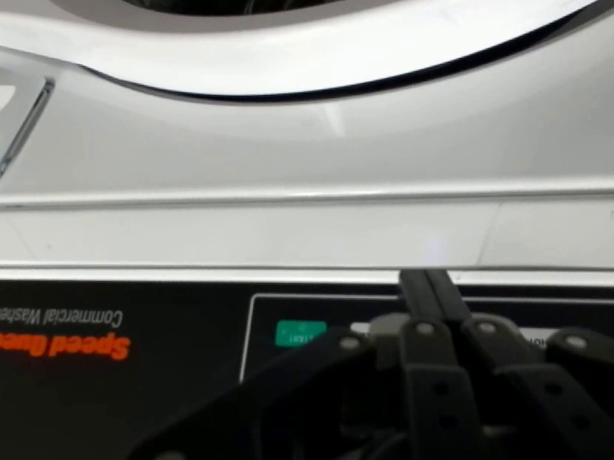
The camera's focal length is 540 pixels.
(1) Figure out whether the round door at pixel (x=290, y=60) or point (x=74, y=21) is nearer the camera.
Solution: The round door at pixel (x=290, y=60)
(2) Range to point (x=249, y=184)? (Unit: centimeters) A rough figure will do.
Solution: 30cm
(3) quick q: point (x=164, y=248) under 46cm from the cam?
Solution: Yes
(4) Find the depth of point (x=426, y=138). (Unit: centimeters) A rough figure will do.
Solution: 29cm
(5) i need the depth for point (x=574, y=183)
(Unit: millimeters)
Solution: 247mm
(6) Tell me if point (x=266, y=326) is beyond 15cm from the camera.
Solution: Yes
